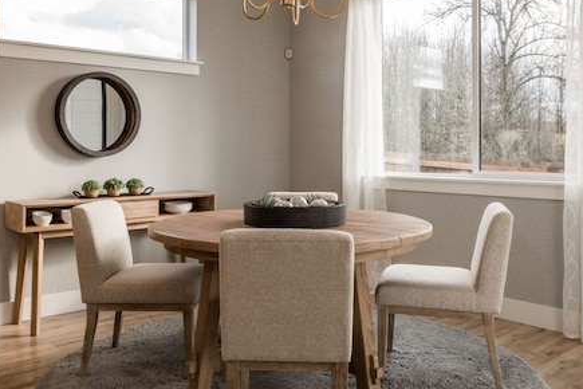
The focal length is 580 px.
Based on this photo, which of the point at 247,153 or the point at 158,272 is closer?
the point at 158,272

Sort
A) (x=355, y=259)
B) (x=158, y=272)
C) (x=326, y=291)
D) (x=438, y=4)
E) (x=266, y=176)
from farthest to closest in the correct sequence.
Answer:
(x=266, y=176), (x=438, y=4), (x=158, y=272), (x=355, y=259), (x=326, y=291)

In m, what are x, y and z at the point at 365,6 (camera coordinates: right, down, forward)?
(0.55, -1.39, 4.31)

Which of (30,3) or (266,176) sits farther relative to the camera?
(266,176)

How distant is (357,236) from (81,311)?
7.90ft

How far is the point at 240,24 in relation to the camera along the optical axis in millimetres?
4692

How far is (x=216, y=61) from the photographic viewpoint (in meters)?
4.56

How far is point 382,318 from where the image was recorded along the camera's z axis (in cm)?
260

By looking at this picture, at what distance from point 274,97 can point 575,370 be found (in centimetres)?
315

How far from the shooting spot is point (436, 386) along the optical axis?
99.3 inches

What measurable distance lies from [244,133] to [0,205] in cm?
193

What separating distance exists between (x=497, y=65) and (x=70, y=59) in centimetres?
279

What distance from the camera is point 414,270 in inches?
109

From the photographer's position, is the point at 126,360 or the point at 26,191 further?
the point at 26,191

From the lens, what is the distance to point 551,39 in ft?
11.6

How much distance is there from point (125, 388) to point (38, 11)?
257 cm

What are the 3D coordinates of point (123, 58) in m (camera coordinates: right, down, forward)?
(-1.15, -0.94, 4.02)

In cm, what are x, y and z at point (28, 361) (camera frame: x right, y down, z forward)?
(-133, 85, 293)

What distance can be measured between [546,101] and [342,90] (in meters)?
1.61

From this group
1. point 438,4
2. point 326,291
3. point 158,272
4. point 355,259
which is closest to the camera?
point 326,291

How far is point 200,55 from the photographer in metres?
4.46

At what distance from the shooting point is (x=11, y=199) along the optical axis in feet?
11.9

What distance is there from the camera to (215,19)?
4529 millimetres
